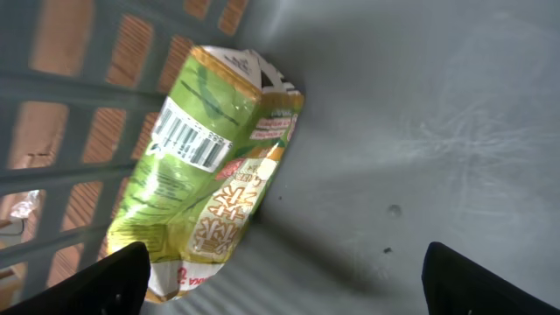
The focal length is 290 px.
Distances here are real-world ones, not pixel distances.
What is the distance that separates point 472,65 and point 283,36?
0.310 ft

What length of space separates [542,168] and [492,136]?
0.024 m

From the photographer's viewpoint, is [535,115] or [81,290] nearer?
[81,290]

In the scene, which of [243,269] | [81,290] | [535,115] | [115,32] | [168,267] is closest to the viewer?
[81,290]

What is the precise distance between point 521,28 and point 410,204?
9.1cm

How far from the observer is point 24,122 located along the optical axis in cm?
9.1

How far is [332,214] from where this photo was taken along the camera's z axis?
0.526 ft

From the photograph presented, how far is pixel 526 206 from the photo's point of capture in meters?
0.127

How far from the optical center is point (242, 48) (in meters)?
0.158

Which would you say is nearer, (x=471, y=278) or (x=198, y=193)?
(x=471, y=278)

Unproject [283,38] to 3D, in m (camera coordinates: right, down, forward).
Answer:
(0.002, -0.067, 0.158)

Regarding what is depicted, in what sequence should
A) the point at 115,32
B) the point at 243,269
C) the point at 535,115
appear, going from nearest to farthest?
1. the point at 115,32
2. the point at 535,115
3. the point at 243,269

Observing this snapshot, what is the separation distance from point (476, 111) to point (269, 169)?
0.102 meters

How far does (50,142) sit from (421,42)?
162 millimetres

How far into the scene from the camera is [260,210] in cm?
17.5

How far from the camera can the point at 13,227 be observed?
0.349ft

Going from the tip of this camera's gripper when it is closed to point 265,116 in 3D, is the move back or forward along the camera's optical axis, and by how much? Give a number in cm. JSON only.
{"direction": "forward", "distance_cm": 2.4}

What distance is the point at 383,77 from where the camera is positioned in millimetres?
143

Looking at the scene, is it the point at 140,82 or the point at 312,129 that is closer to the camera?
the point at 140,82

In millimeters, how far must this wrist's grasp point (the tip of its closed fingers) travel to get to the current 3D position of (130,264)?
45

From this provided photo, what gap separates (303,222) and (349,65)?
9.1cm

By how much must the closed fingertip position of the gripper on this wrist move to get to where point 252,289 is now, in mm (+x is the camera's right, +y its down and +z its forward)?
(-18, 52, 90)

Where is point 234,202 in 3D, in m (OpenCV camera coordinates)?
(-0.025, 0.024, 0.156)

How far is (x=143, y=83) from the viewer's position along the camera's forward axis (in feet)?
0.393

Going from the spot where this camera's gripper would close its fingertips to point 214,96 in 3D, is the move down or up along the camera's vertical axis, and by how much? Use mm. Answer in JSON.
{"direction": "up", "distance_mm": 58}

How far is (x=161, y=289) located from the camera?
145mm

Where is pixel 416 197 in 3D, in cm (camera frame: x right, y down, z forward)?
(6.9, 2.0, 14.4)
